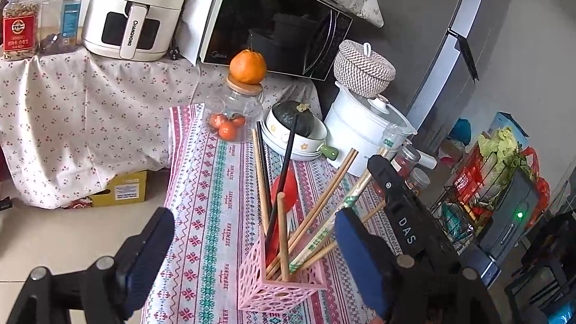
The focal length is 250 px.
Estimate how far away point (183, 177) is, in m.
0.443
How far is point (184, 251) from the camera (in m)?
0.318
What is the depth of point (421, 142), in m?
0.859
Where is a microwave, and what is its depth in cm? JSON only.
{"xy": [236, 7], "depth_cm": 50.5}
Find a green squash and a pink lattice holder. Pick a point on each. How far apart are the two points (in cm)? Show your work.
Green squash: pixel (284, 110), depth: about 56.6 cm
Pink lattice holder: pixel (263, 295), depth: about 24.5 cm
Difference across the image: about 25.4 cm
Depth difference = 56.6 - 24.5 = 32.1 cm
Distance = sqrt(difference across the image^2 + depth difference^2) = sqrt(25.4^2 + 32.1^2) = 40.9 cm
